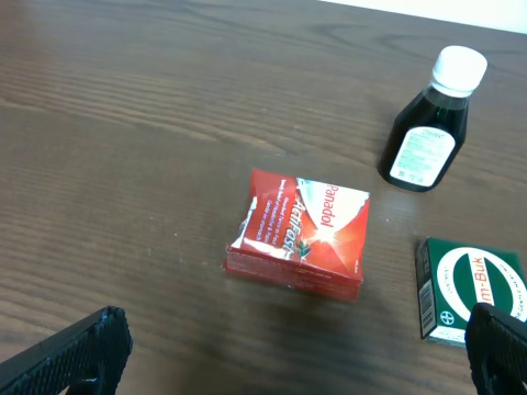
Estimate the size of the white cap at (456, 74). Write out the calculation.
True size ~ 3.4 cm
Edges: (448, 94), (469, 48)
Size in pixels = sqrt((469 - 448)**2 + (94 - 48)**2) = 51 px
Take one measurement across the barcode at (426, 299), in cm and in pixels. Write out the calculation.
True size ~ 2.8 cm
Edges: (425, 283), (428, 330)
Size in pixels = sqrt((428 - 425)**2 + (330 - 283)**2) = 47 px
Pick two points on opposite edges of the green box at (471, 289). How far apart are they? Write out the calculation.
True size ~ 6.4 cm
Edges: (419, 293), (526, 286)
Size in pixels = sqrt((526 - 419)**2 + (293 - 286)**2) = 107 px
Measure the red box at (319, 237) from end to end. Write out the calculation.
True size ~ 7.5 cm
Edges: (245, 220), (363, 248)
Size in pixels = sqrt((363 - 245)**2 + (248 - 220)**2) = 121 px
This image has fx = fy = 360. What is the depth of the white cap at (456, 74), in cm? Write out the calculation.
Depth = focal length * true size / size in pixels = 360 * 3.4 / 51 = 24.0 cm
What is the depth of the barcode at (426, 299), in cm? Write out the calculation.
Depth = focal length * true size / size in pixels = 360 * 2.8 / 47 = 21.4 cm
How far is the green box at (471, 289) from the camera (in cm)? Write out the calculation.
Depth = focal length * true size / size in pixels = 360 * 6.4 / 107 = 21.5 cm
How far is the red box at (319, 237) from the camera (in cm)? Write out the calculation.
Depth = focal length * true size / size in pixels = 360 * 7.5 / 121 = 22.3 cm
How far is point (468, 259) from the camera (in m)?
0.23
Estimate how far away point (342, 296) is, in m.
0.23
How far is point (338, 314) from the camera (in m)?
0.22
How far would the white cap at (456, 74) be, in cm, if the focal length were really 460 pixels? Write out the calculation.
Depth = focal length * true size / size in pixels = 460 * 3.4 / 51 = 30.7 cm
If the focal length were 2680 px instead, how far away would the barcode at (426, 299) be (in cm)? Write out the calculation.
Depth = focal length * true size / size in pixels = 2680 * 2.8 / 47 = 159.7 cm
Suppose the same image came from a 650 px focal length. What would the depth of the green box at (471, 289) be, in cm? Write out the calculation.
Depth = focal length * true size / size in pixels = 650 * 6.4 / 107 = 38.9 cm
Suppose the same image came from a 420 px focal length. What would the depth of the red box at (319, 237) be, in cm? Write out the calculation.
Depth = focal length * true size / size in pixels = 420 * 7.5 / 121 = 26.0 cm
